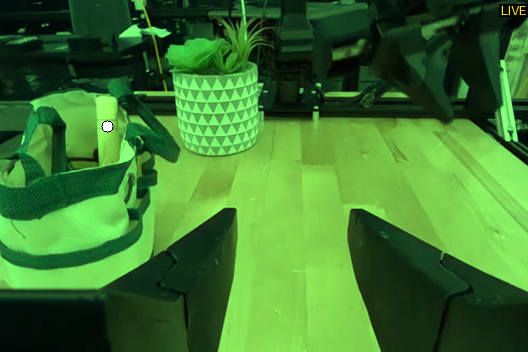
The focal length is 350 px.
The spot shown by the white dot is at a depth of 11.0 inches.
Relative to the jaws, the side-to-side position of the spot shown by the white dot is 5.3 inches left.
